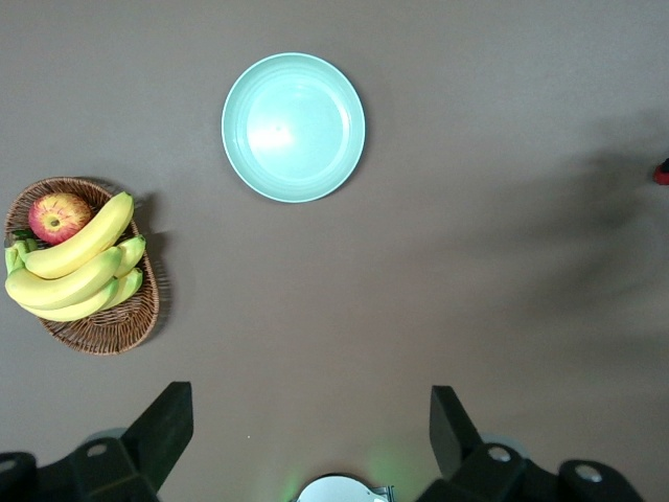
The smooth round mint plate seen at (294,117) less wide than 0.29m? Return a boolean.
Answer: true
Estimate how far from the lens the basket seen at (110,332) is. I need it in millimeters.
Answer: ~646mm
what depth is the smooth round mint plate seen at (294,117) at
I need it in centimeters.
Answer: ~57.0cm
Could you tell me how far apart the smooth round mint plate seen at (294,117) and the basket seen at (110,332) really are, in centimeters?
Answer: ~44.6cm
